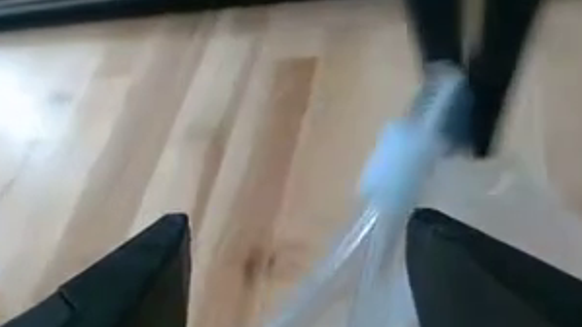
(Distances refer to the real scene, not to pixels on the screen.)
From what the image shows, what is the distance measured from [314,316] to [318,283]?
15mm

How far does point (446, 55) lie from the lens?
11.2 centimetres

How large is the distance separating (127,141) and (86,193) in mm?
45

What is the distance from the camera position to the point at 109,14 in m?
0.514

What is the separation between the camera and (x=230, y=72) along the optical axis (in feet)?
1.413

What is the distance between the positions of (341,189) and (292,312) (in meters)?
0.075

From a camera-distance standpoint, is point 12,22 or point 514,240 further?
point 12,22

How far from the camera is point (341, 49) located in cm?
41.9

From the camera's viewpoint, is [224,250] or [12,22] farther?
[12,22]

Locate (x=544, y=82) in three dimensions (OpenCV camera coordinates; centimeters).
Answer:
(13.8, -4.5, 35.7)

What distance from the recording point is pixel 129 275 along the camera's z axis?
0.077 metres

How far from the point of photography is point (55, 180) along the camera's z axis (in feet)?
1.321

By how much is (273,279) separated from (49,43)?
32.3 centimetres

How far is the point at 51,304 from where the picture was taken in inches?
2.74

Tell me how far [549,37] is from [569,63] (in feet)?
0.080

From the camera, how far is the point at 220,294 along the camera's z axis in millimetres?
317

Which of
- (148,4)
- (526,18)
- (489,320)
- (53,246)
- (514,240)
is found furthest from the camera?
(148,4)

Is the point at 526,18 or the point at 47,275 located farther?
the point at 47,275

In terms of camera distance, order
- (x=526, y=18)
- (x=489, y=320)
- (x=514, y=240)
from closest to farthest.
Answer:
(x=489, y=320) < (x=526, y=18) < (x=514, y=240)

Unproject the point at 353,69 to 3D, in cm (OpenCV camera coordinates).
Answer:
(3.9, -6.0, 40.3)

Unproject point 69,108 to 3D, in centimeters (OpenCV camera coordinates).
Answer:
(-16.3, -4.1, 45.1)

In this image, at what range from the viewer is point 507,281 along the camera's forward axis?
79mm

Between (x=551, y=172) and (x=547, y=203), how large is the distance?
0.019m
